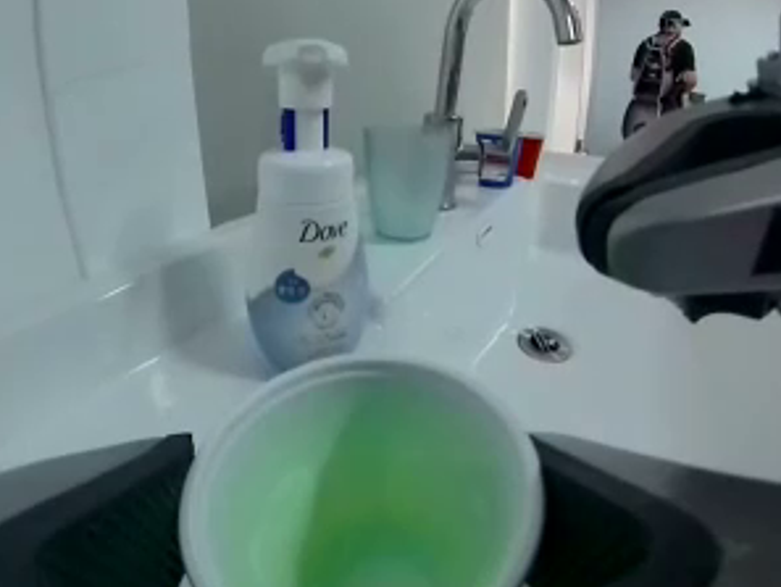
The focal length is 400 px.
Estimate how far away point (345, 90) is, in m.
0.633
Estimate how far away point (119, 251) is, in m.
0.227
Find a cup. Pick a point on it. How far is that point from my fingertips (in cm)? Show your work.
Where the fingertips would meet: pixel (376, 426), depth ≈ 11.0 cm
Cup: pixel (411, 159), depth ≈ 32.7 cm
Forward = object depth - fingertip depth = 32.7 - 11.0 = 21.7 cm
Right of the fingertips ≈ 4.4 cm
Down from the fingertips ≈ -12.5 cm
Straight-line distance = √(forward² + right² + down²) = √(21.7² + 4.4² + (-12.5)²) = 25.4 cm
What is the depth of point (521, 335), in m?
0.436
